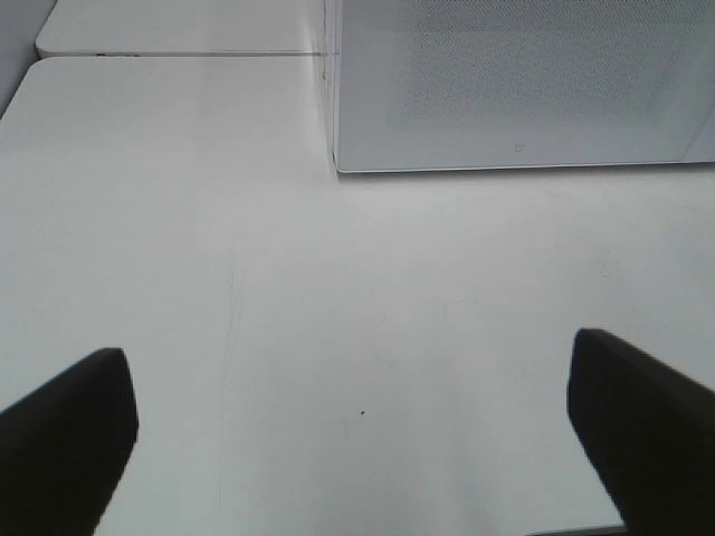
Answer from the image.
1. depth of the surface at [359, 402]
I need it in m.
0.405
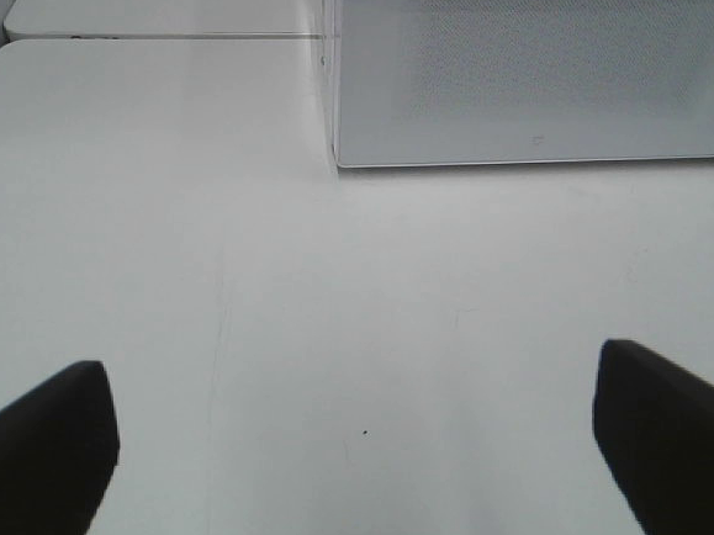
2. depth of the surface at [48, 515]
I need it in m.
0.099
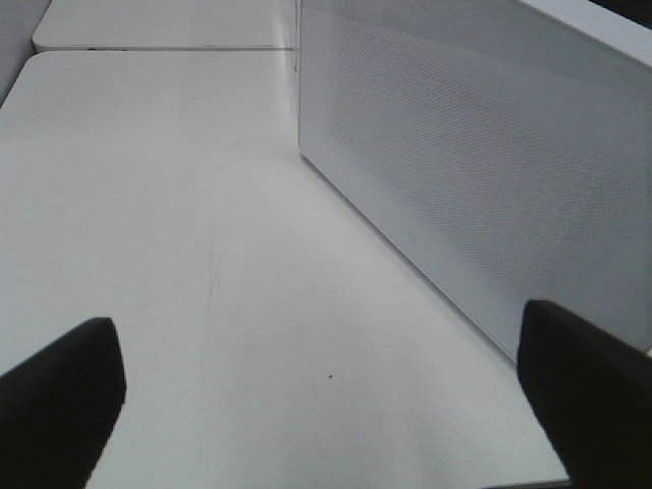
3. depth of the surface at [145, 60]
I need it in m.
0.672
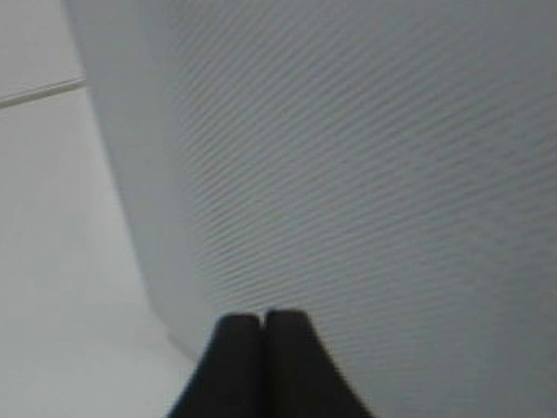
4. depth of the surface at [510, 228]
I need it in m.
0.161
